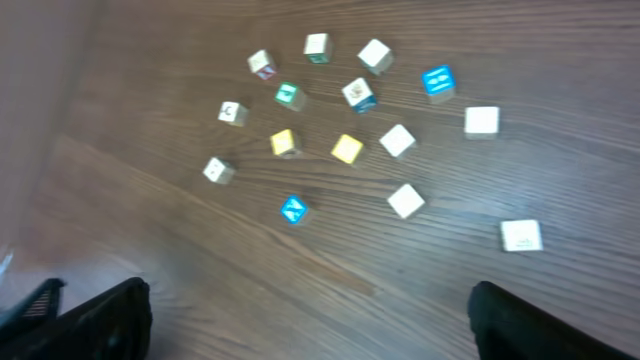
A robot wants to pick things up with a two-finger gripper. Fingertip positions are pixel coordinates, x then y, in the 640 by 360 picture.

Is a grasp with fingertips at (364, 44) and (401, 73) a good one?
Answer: Yes

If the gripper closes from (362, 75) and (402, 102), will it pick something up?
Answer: No

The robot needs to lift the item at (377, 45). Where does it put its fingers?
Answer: [[364, 77], [392, 47]]

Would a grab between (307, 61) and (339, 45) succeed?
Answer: Yes

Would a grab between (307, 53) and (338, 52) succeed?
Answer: Yes

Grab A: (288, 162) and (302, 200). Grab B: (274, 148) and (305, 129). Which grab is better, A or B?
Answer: B

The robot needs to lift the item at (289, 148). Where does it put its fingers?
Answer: [[285, 171], [296, 120]]

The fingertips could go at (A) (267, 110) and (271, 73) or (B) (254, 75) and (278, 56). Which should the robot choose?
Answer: B

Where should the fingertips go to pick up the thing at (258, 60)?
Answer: [[254, 76], [279, 59]]

